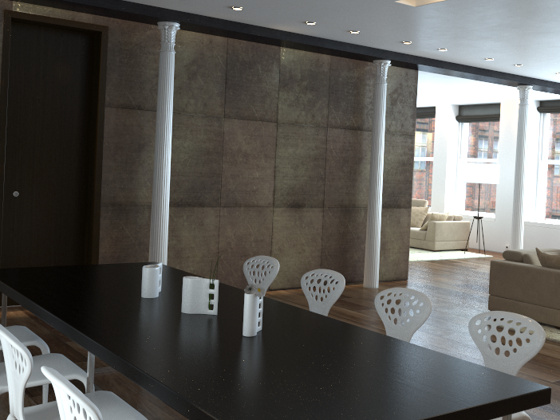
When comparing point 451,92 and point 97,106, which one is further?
point 451,92

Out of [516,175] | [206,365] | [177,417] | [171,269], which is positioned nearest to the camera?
[206,365]

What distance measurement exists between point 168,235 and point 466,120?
903 centimetres

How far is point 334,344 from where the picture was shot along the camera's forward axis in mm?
3046

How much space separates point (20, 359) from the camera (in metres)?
2.78

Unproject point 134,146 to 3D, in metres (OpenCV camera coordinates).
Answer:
(-1.50, -0.66, 7.38)

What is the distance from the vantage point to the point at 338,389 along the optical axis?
244 centimetres

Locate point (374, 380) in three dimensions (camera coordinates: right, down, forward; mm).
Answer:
(339, 611, 2551)

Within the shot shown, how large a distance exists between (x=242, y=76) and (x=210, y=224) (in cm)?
171

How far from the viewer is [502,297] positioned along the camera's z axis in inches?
292

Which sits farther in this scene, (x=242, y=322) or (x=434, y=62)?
(x=434, y=62)

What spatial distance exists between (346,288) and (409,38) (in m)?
3.16

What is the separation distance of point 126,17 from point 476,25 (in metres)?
3.51

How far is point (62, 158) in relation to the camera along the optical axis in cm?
721

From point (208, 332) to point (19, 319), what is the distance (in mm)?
3946

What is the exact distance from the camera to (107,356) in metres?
2.84

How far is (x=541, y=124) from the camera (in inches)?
526

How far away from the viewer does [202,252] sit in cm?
792

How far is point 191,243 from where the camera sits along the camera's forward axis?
7.84m

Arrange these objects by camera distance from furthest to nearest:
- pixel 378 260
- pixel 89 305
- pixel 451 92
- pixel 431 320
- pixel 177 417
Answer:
pixel 451 92, pixel 378 260, pixel 431 320, pixel 177 417, pixel 89 305

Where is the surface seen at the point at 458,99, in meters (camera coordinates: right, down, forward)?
(3.54, -2.20, 13.80)

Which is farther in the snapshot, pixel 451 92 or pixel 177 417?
pixel 451 92

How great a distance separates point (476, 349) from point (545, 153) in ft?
27.5
